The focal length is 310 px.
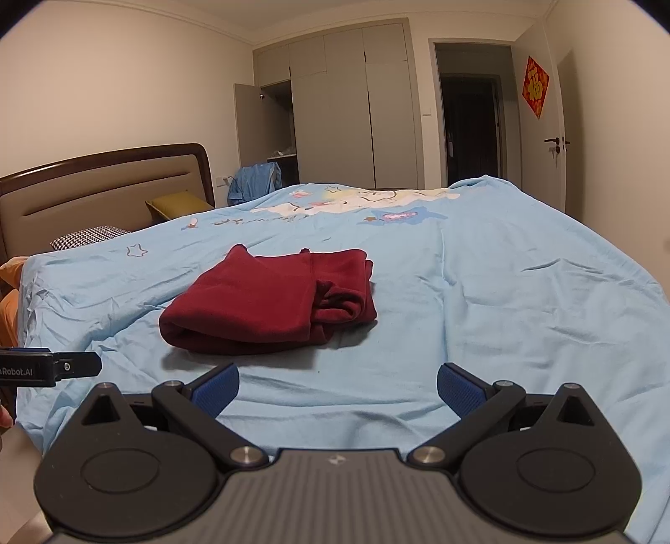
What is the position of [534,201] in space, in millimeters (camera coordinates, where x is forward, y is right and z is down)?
(798, 609, -279)

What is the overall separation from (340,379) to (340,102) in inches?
117.77

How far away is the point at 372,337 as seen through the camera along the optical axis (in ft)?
1.059

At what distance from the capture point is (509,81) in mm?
2780

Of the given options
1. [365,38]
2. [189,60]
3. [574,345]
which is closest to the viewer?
[574,345]

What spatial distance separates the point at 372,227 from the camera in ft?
2.587

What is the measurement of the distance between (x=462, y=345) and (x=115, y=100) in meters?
2.445

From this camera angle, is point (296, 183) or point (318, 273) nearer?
point (318, 273)

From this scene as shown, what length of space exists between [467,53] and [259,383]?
391.3 centimetres

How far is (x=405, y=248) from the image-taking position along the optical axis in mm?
591

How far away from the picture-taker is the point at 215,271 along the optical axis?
0.409 m

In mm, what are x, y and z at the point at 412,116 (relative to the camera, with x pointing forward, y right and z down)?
(2447, 673, -1584)

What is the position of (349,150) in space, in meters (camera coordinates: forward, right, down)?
(2.755, 0.105, -1.346)

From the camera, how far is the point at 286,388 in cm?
25.8

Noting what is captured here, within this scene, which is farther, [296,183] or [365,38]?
[296,183]

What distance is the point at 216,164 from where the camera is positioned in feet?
8.238

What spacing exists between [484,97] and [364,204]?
11.673ft

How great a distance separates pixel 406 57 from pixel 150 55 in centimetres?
221.9

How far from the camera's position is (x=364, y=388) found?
255 mm

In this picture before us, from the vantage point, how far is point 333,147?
9.163 feet

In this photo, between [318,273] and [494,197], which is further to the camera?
[494,197]

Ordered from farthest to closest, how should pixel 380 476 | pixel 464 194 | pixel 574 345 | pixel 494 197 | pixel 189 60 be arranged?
pixel 189 60, pixel 464 194, pixel 494 197, pixel 574 345, pixel 380 476

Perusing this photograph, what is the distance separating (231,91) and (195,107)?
56.2 centimetres
